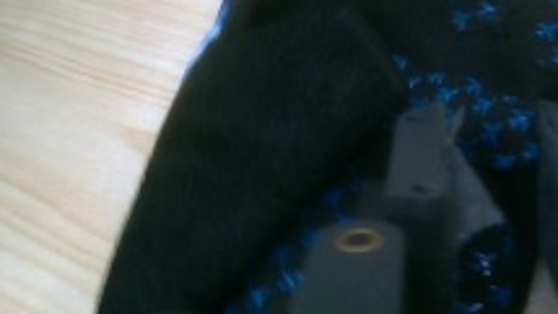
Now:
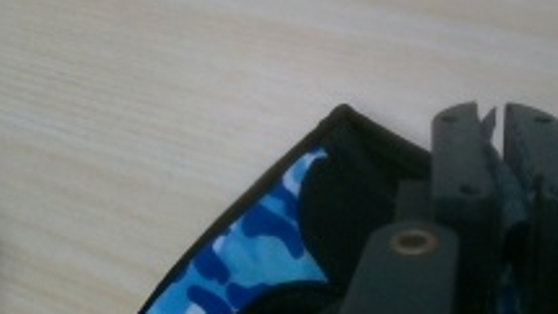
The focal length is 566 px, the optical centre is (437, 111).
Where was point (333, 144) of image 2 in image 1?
moved
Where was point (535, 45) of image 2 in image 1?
out of view
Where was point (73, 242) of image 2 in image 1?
out of view
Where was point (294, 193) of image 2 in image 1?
moved
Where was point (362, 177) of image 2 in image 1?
moved
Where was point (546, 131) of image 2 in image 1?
on the gripper
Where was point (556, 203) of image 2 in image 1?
on the gripper
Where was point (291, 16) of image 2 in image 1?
out of view
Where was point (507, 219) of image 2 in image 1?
on the gripper
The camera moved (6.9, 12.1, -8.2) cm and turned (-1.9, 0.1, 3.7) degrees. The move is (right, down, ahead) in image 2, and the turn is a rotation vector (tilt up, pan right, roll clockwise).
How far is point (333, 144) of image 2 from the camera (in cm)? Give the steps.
Match in image 1: it moved, so can't triangulate
Depth by eye ≈ 11.8 cm
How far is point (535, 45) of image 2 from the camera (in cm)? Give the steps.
Match in image 1: out of view, so can't triangulate
Depth by eye ≈ 15.0 cm
